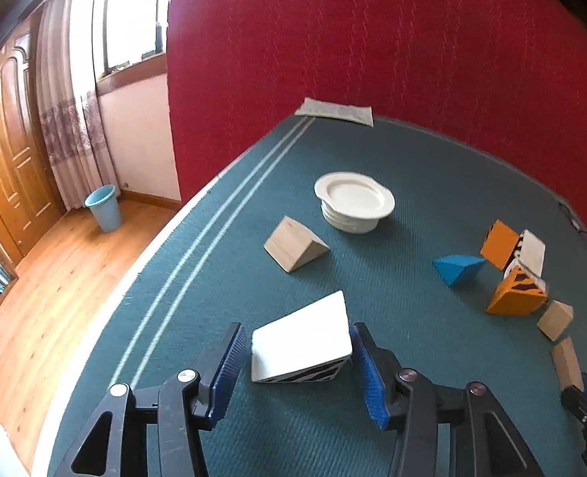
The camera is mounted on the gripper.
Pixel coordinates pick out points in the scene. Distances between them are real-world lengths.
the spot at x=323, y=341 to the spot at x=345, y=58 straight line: 22.0 inches
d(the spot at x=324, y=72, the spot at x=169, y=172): 43.8 inches
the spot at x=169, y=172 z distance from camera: 49.5 inches
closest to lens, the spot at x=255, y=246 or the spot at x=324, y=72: The spot at x=255, y=246
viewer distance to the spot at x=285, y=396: 4.1 inches
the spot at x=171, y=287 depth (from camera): 5.9 inches
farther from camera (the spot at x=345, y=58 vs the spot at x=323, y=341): The spot at x=345, y=58
